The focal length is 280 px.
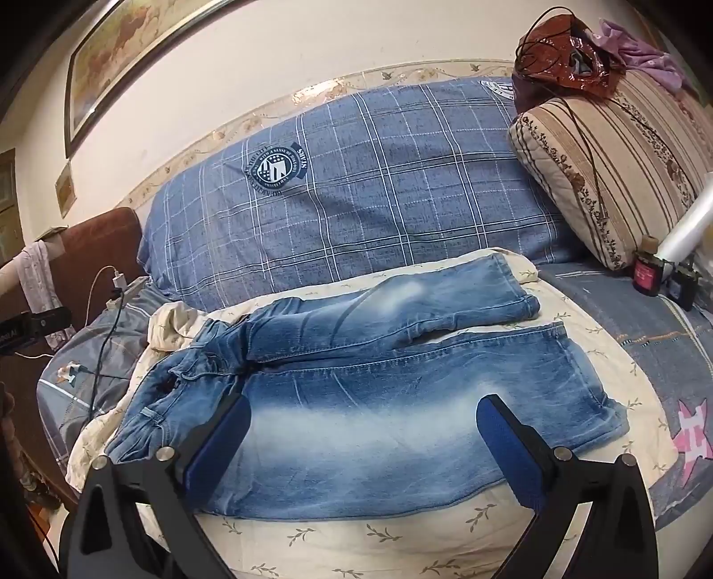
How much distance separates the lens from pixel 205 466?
0.066 metres

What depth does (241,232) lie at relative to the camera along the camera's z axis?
0.578 metres

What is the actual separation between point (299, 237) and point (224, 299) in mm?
247

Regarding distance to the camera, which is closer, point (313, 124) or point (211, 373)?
point (211, 373)

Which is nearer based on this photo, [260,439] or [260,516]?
[260,516]

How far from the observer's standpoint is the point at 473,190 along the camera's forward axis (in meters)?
0.473

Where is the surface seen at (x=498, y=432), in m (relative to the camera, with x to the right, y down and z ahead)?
(0.052, 0.045, 0.087)

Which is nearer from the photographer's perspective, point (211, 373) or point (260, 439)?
point (260, 439)

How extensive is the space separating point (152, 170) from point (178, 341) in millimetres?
872

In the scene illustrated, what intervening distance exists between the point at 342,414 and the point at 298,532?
12.1cm

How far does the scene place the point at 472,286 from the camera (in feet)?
1.170

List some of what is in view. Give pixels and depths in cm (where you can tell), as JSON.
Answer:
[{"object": "jeans", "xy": [379, 401], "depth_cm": 25.1}, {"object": "striped cushion", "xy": [615, 178]}]

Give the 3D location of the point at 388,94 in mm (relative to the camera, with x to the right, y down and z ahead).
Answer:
(64, -513, 486)

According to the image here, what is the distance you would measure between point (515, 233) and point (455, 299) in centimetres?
26.5

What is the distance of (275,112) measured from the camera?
2.263ft

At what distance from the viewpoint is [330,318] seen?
34.4cm

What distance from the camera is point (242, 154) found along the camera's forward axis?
554 millimetres

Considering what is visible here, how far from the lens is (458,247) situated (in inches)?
19.59
